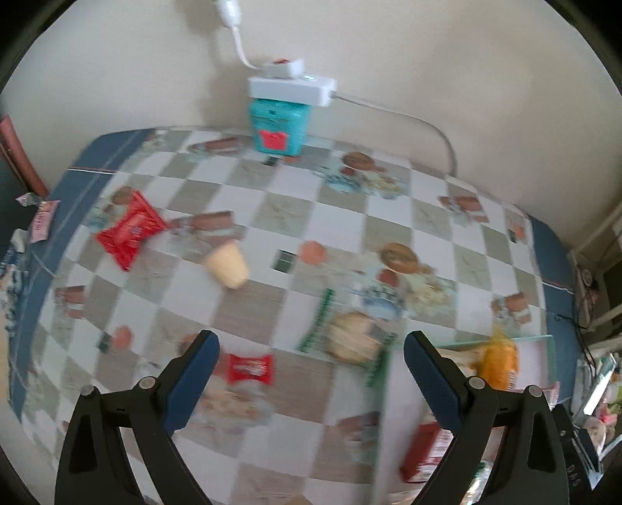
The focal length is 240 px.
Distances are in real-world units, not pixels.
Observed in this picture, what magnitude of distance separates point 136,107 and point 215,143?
26.0cm

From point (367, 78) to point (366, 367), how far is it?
0.37 metres

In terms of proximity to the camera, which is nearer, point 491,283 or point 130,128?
point 491,283

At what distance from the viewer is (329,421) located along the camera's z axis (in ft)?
0.61

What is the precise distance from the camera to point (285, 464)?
163 mm

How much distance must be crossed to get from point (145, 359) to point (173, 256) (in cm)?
12.2

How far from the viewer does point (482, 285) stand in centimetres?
25.8

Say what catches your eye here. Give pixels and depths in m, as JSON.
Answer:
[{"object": "green-edged biscuit pack", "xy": [350, 336], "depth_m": 0.203}, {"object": "checked table", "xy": [350, 229], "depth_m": 0.280}, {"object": "small red packet", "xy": [250, 367], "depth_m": 0.193}]

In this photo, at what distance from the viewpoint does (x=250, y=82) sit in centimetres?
24.5

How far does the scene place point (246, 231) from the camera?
26.9cm

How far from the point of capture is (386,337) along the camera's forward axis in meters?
0.21

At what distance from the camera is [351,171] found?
0.33 metres

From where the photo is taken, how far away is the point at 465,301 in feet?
0.81

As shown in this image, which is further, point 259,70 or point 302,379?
point 259,70

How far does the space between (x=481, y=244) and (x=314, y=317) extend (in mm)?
274

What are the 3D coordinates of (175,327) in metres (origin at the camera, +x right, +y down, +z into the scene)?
(-0.139, 0.063, 0.213)

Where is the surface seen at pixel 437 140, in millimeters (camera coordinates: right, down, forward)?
(208, -206, 311)
